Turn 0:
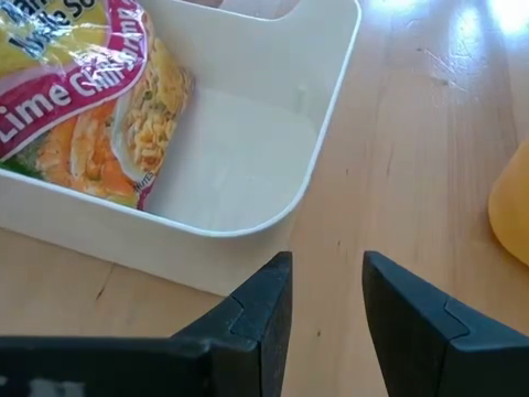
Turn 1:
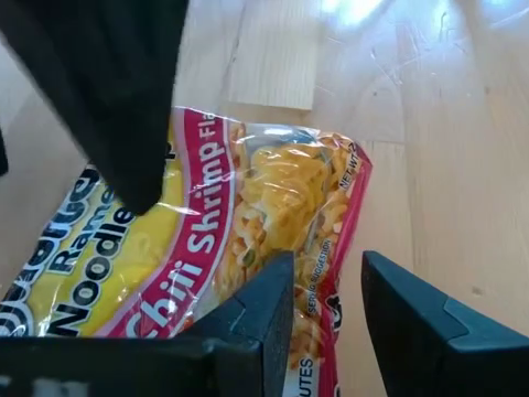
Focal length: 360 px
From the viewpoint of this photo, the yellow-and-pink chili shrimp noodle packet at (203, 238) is 4 in away.
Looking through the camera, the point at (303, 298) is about 4 in away.
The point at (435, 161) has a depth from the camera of 6 in.
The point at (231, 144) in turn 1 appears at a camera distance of 5 in.
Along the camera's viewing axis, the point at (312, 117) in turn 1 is 7 in out.
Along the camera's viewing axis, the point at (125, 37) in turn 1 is 3 in out.
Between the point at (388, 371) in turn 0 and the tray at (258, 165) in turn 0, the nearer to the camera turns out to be the point at (388, 371) in turn 0.
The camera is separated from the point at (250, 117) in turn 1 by 7 in.
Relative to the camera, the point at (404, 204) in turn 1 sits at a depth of 6 in.
